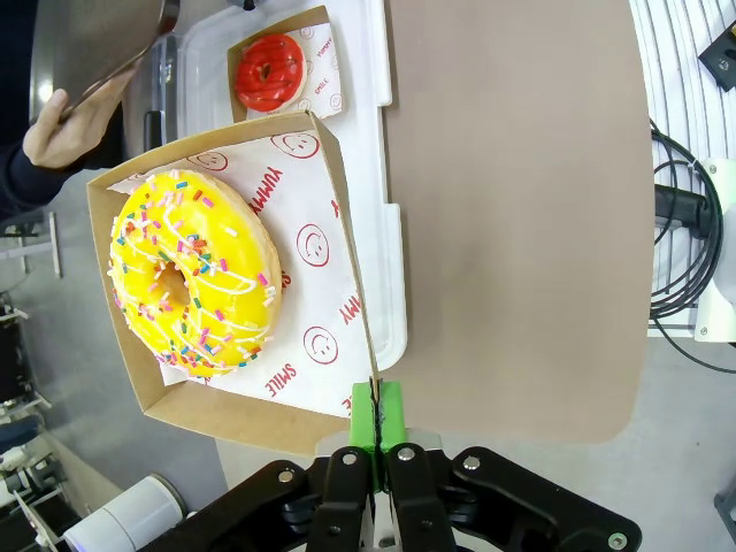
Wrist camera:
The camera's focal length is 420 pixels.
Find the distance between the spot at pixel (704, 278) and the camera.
38.7 cm
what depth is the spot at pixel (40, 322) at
295.1 cm
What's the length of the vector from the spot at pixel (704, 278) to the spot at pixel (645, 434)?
97.9 cm
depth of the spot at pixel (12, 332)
342.3 cm
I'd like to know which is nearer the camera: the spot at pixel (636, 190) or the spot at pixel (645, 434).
the spot at pixel (636, 190)
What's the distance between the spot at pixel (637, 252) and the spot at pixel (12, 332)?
527.6 cm
